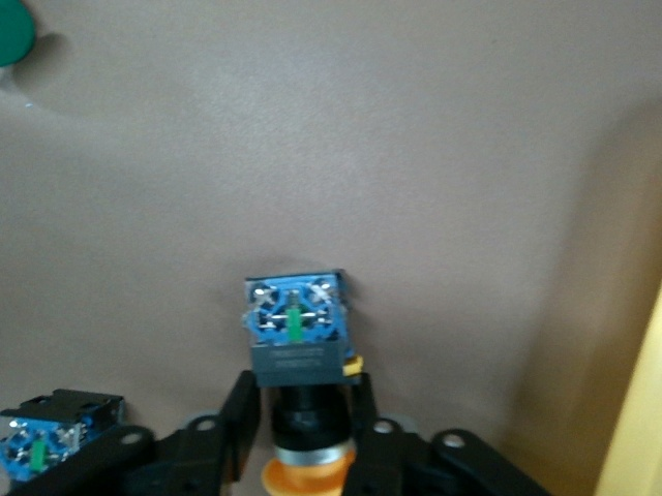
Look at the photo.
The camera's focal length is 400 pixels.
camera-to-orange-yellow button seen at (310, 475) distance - 141 mm.
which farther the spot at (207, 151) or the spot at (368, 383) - The spot at (207, 151).
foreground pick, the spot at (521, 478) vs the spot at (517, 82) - The spot at (521, 478).
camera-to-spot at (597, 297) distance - 154 mm.
